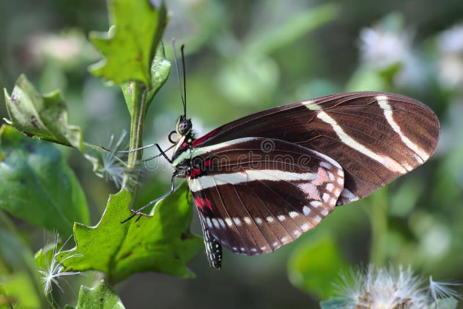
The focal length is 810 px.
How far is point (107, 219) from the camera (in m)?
0.114
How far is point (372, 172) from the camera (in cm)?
14.0
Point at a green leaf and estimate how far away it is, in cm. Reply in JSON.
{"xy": [137, 240], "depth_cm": 12.0}
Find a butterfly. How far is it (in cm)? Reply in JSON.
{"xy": [296, 164], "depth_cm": 14.7}
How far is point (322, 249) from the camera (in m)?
0.158
